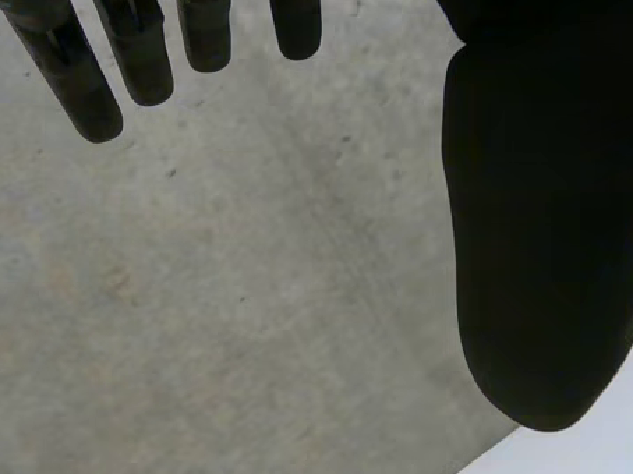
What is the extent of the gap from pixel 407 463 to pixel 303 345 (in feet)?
0.632

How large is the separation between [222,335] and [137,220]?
0.166 m

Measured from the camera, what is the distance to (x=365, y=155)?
0.701 meters

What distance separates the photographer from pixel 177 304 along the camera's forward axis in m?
0.632

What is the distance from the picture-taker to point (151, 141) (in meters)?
0.656

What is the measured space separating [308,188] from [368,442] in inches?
12.46

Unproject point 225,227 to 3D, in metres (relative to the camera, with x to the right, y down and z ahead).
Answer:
(-0.109, -0.010, 0.656)

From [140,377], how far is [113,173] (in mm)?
238

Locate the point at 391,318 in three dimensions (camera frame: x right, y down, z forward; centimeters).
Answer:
(9.2, 10.1, 67.4)

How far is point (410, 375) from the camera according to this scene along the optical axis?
66.7 cm

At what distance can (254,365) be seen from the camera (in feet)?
2.087

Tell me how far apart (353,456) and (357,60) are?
496mm

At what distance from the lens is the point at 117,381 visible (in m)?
0.607

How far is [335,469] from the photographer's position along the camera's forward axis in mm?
634

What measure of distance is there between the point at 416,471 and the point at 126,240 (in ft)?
1.452

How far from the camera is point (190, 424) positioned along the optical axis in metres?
0.614

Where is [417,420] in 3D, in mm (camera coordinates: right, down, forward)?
(124, 225, 660)

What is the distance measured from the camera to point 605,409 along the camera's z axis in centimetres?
60.1
